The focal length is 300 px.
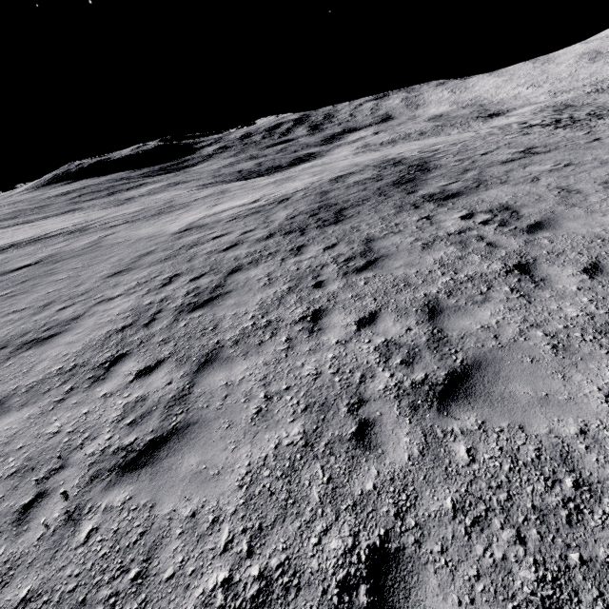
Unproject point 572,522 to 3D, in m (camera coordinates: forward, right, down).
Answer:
(2.53, 2.23, 1.82)

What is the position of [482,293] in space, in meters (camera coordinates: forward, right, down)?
(5.51, 3.23, -0.20)

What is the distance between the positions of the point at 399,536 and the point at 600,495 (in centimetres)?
179

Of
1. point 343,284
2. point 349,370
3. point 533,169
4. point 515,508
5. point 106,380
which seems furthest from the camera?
point 533,169

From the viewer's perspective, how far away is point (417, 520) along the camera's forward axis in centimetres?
277

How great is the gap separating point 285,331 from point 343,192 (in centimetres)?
1164

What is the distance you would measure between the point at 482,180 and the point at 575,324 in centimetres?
983

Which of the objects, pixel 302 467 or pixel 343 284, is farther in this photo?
pixel 343 284

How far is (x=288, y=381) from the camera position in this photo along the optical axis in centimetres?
460

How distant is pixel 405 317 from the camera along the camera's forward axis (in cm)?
537

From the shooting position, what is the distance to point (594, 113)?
78.8ft

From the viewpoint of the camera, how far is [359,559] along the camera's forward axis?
261 centimetres

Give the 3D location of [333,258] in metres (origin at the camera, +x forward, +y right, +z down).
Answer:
(8.32, 0.79, -1.26)

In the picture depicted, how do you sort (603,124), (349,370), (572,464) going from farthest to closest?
1. (603,124)
2. (349,370)
3. (572,464)

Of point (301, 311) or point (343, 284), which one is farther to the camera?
point (343, 284)

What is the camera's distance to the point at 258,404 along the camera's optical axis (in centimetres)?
432

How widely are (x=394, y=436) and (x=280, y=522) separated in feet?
4.94

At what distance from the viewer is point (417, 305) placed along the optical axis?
5594 mm

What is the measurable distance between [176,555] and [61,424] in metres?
3.28

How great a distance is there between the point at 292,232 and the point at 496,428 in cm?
915

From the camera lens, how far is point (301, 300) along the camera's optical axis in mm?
6676

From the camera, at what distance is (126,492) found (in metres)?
3.58
